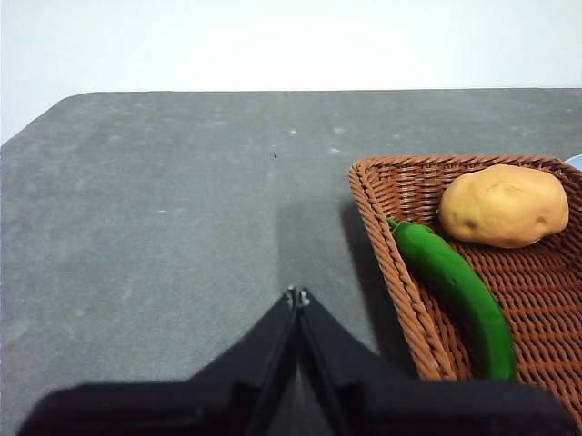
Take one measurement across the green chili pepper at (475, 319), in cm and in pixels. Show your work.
Physical span ≈ 12.4 cm
Opposite edges: (411, 222), (514, 377)
Span in pixels = sqrt((514 - 411)^2 + (377 - 222)^2) = 186 px
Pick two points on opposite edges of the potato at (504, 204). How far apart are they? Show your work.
Physical span ≈ 6.3 cm
Opposite edges: (499, 246), (510, 165)
Span in pixels = sqrt((510 - 499)^2 + (246 - 165)^2) = 82 px
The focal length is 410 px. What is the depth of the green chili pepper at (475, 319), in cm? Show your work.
Depth = focal length * physical span / span in pixels = 410 * 12.4 / 186 = 27.3 cm
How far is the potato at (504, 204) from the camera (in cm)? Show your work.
Depth = focal length * physical span / span in pixels = 410 * 6.3 / 82 = 31.5 cm
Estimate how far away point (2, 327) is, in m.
0.271
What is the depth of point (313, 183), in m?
0.447
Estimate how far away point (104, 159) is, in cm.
48.7
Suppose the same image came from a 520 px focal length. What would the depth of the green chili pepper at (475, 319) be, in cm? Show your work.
Depth = focal length * physical span / span in pixels = 520 * 12.4 / 186 = 34.7 cm
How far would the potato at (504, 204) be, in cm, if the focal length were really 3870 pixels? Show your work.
Depth = focal length * physical span / span in pixels = 3870 * 6.3 / 82 = 297.3 cm
